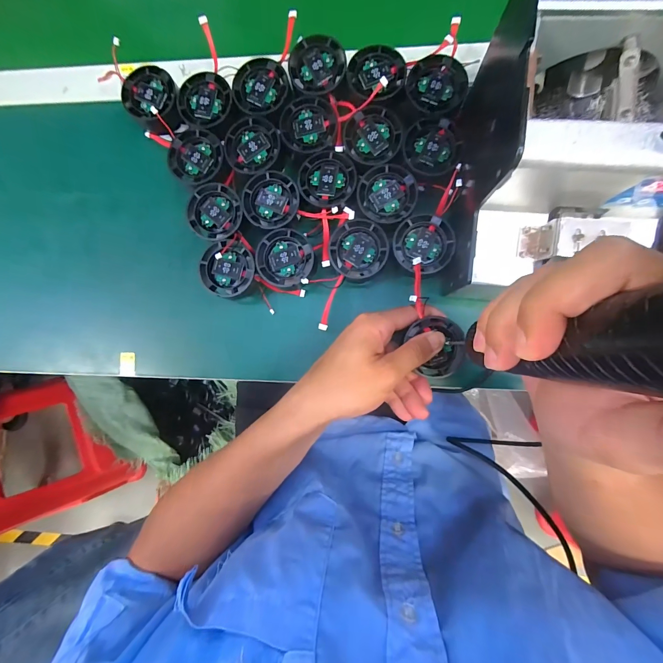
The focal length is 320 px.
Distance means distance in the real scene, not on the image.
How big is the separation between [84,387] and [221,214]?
689mm

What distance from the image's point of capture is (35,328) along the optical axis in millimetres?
350

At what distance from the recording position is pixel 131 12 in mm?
1328

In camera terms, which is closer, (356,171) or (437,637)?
(437,637)

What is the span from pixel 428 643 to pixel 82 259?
0.446 metres

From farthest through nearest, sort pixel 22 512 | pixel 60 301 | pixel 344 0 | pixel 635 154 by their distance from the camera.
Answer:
pixel 344 0
pixel 22 512
pixel 60 301
pixel 635 154

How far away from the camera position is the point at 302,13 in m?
1.684

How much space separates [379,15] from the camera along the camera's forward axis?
172.3cm

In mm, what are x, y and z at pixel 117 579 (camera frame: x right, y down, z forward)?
(-174, 202, 262)

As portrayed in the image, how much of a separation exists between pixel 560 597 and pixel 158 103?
51.8 centimetres

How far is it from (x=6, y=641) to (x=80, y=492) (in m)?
0.553

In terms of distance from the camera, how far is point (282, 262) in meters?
0.296

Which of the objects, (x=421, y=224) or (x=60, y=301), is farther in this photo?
(x=60, y=301)

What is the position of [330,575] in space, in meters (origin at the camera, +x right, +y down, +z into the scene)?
(-0.001, 0.165, 0.218)

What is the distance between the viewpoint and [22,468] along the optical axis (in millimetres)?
1126

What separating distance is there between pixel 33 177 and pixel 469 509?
595mm

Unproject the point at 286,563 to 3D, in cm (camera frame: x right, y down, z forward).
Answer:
(-3.0, 15.6, 21.7)

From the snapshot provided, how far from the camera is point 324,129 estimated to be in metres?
0.297

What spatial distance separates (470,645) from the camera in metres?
0.178

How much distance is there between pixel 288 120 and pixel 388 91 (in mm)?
93

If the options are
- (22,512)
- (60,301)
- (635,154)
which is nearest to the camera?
(635,154)

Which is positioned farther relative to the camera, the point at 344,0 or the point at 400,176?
the point at 344,0

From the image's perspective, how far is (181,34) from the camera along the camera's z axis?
148.5 centimetres
